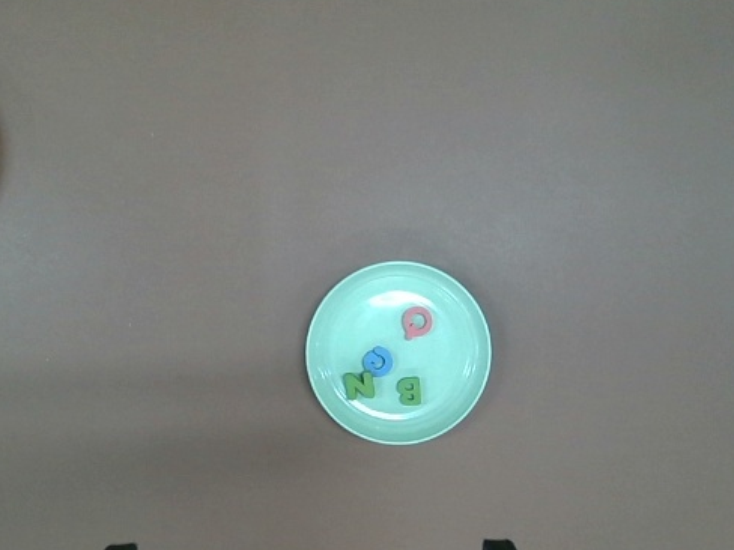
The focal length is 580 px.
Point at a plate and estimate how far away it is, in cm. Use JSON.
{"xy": [397, 341], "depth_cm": 64.2}
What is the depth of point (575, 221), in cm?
62.9
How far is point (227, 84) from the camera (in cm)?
62.7
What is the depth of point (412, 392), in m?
0.64
